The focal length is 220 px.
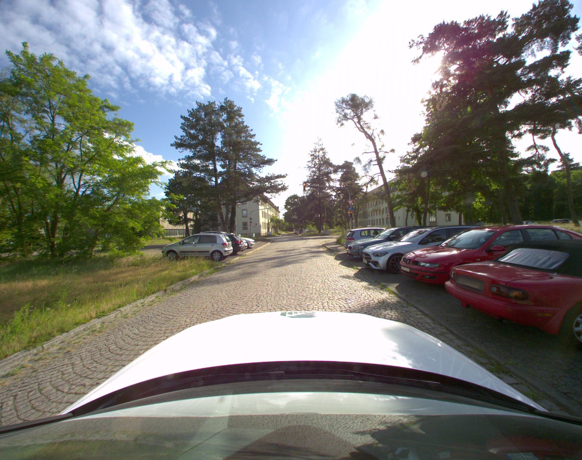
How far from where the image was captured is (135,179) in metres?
10.1

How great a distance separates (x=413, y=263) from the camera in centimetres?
556

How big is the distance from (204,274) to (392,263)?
690 cm

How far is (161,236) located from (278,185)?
69.5ft

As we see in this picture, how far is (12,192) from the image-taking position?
967 cm

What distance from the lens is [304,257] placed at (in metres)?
11.5

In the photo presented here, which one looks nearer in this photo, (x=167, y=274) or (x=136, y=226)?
(x=167, y=274)

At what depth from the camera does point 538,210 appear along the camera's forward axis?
7878 centimetres

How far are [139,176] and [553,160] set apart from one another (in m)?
19.6

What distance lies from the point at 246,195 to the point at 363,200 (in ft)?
55.6

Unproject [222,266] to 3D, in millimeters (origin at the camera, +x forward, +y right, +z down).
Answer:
(10190, -3405, 1738)

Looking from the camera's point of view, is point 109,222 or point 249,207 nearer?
point 109,222

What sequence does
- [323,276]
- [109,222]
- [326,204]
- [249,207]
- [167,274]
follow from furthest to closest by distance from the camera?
[249,207] → [326,204] → [109,222] → [167,274] → [323,276]

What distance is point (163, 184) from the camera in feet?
43.4

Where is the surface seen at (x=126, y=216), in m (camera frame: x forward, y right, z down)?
(11.94, -9.27, -0.67)

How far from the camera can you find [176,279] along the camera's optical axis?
273 inches

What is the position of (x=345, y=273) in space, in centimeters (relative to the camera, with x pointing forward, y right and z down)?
(734, 171, 149)

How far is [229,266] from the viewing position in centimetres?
991

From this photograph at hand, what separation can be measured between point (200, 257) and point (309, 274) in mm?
5449

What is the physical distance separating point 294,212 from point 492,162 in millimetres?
57101

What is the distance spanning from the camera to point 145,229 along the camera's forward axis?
1158cm

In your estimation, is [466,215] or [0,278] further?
[466,215]

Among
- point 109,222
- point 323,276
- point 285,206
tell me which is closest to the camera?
point 323,276
